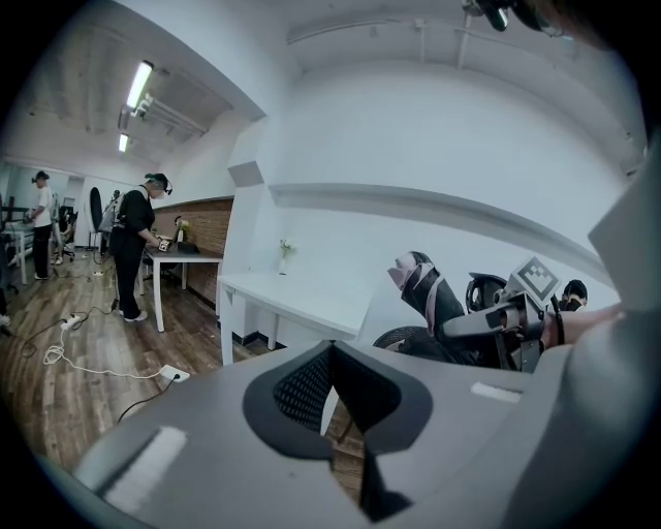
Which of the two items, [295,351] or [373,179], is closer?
[295,351]

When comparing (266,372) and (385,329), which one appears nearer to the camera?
(266,372)

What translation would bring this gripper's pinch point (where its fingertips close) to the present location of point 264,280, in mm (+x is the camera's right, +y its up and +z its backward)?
(-409, -52, -803)

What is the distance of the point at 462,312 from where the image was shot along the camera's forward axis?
180mm

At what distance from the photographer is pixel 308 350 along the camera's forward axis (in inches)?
3.57

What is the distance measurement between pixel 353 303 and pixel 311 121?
4.910 ft

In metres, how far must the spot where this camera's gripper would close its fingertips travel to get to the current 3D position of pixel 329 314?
0.52

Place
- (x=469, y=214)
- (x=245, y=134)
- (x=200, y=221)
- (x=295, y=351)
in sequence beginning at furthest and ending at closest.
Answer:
(x=200, y=221)
(x=245, y=134)
(x=469, y=214)
(x=295, y=351)

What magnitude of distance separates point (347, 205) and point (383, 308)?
787 mm

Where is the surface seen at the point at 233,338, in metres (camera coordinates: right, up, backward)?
(-0.923, -0.722, -1.273)

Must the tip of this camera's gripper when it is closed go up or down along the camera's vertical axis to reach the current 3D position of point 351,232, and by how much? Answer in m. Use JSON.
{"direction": "up", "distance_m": 0.272}

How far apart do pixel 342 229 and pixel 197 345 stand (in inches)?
62.12

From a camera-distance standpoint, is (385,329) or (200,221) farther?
(200,221)

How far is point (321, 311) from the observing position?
2.054 feet

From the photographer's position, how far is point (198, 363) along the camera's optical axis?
0.85 m

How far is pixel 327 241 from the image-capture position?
1.16m

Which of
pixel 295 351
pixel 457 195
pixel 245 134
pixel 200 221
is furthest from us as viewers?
pixel 200 221

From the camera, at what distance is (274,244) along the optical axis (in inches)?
52.39

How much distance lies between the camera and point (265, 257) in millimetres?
1346

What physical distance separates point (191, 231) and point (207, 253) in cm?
93.6

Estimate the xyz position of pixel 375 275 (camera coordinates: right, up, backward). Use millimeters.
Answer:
(309, -82, -1041)

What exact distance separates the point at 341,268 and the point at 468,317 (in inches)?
38.43

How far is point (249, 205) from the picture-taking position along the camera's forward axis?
1224 millimetres

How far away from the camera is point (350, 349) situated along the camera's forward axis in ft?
0.30

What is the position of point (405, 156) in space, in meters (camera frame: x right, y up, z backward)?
(0.485, 0.691, -0.833)

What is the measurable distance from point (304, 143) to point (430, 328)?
1.45m

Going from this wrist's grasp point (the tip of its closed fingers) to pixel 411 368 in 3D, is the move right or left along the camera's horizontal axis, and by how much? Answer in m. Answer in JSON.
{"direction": "right", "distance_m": 0.034}
